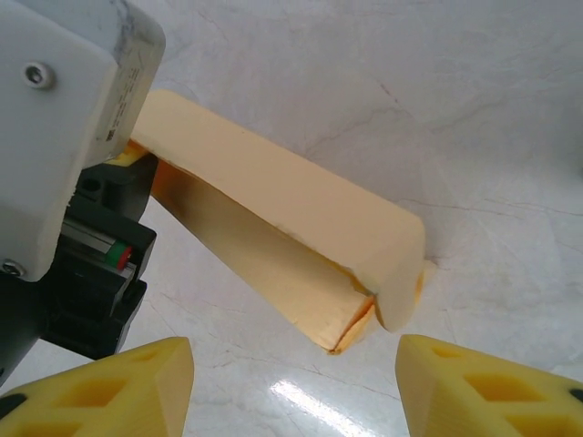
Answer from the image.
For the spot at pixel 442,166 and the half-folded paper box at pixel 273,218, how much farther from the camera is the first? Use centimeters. 8.8 centimeters
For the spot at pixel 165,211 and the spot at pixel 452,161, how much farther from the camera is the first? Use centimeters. 10.4 centimeters
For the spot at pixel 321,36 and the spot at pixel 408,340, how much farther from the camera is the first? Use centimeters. 17.5 centimeters
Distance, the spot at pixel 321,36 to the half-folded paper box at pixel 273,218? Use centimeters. 19.1 centimeters
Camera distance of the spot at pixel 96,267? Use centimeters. 11.0 centimeters
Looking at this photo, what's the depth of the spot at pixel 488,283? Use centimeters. 19.8 centimeters
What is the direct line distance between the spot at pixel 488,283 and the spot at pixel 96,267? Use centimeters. 19.4 centimeters
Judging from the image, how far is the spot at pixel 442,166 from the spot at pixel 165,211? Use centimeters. 22.7 centimeters
